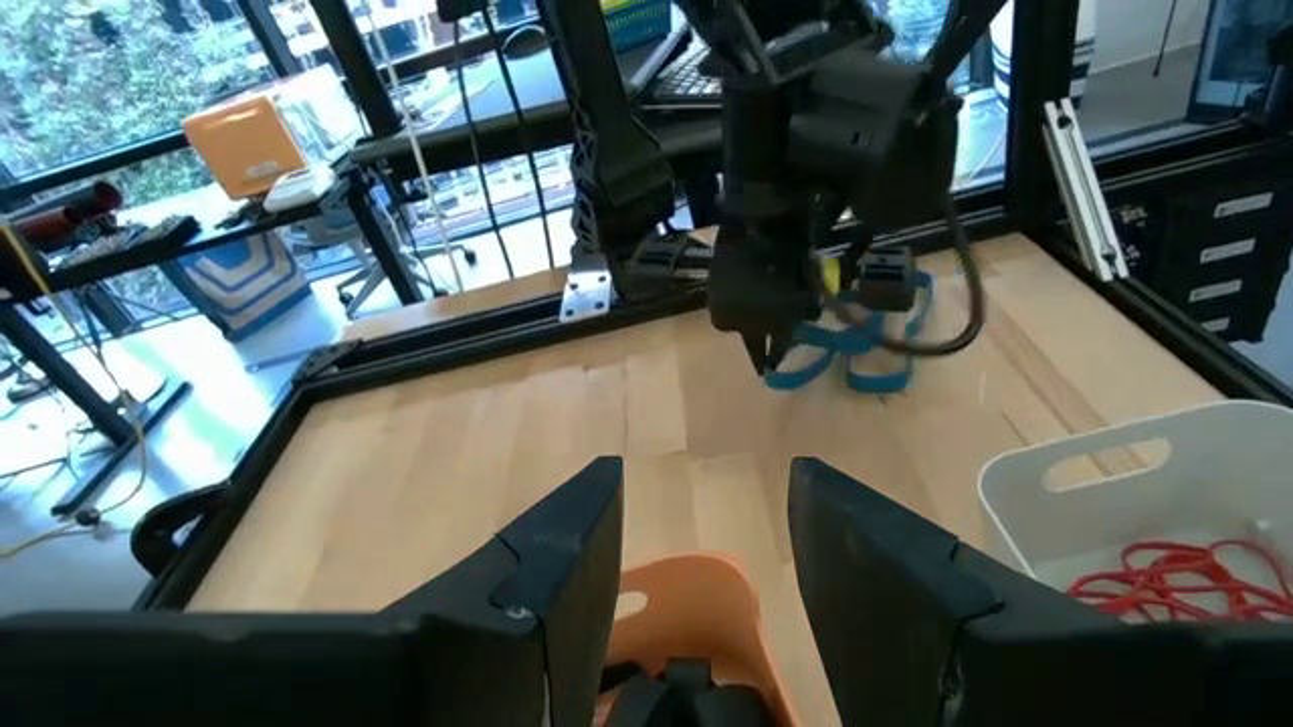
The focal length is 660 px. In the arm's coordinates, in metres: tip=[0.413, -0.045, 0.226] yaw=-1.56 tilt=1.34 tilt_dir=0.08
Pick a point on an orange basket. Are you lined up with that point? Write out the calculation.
Orange basket: at (689, 598)
Going straight down, the gripper lands: below the image
Gap right in the image ≈ -0.041 m
Gap up in the image ≈ 0.111 m
Image right, in the arm's axes = (cos(yaw), sin(yaw)) = (cos(-1.56), sin(-1.56)) = (0.011, -1.000)
Image up, in the arm's axes = (-sin(yaw), cos(yaw)) = (1.000, 0.011)
Move = gap right × image right + gap up × image up = -0.041 × (0.011, -1.000) + 0.111 × (1.000, 0.011) = (0.111, 0.042) m
Target = tip + move = (0.413, -0.045) + (0.111, 0.042) = (0.524, -0.003) m
Distance to move = √(0.111² + 0.042²) = 0.119 m
Lined up (within 0.02 m)? 0.119 ≥ 0.02, so no
